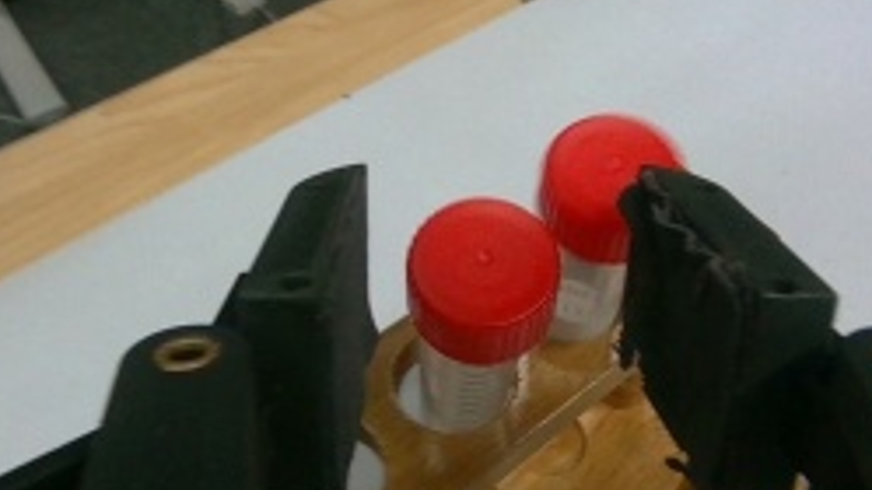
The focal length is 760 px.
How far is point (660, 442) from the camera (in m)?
0.20
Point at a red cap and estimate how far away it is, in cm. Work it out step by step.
Position in the image: (485, 253)
Edges: (483, 201), (483, 362)
Apparent size = 362 − 201 = 161 px
Physical size ≈ 2.2 cm
Distance = focal length × physical size ÷ apparent size = 760 × 2.2 ÷ 161 = 10.4 cm
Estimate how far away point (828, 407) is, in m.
0.07
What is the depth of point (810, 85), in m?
0.32
